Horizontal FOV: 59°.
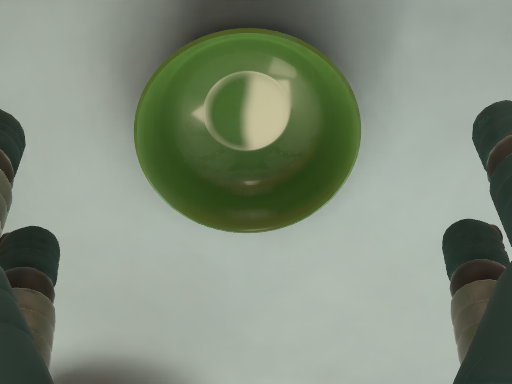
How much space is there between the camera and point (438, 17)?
0.205m

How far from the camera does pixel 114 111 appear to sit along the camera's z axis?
0.738 feet

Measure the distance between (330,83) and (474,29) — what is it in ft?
0.252

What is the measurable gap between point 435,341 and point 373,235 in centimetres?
11.7

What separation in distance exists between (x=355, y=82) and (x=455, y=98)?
52mm

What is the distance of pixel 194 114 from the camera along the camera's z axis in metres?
0.218

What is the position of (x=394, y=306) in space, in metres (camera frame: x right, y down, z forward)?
(0.095, 0.078, 0.309)

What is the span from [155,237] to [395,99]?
0.155m

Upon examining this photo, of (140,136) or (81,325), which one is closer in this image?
(140,136)

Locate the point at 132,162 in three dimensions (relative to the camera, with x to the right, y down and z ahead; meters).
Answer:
(-0.066, -0.016, 0.241)

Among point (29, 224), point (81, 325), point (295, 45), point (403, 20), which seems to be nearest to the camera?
point (295, 45)

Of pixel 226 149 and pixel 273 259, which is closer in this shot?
pixel 226 149

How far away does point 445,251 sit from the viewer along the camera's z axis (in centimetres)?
13.3

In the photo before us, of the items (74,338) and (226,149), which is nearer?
(226,149)

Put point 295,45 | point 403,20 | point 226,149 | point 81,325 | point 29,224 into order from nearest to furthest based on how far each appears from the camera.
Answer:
point 295,45 → point 403,20 → point 226,149 → point 29,224 → point 81,325

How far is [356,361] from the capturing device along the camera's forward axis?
341 mm

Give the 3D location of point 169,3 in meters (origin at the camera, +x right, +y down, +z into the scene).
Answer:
(-0.038, -0.083, 0.198)

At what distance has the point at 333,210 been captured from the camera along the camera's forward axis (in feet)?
0.862

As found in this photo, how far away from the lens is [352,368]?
1.133 feet

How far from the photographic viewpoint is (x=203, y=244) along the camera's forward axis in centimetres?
27.4

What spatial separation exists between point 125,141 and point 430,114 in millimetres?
157

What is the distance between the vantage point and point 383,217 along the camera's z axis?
0.875 feet

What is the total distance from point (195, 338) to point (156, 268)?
0.230ft
